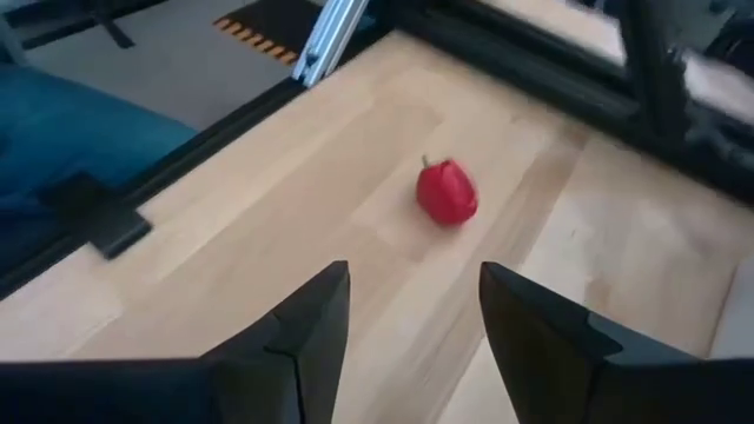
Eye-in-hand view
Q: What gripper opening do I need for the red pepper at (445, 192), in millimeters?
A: 32 mm.
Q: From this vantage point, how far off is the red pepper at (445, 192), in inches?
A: 7.8 in.
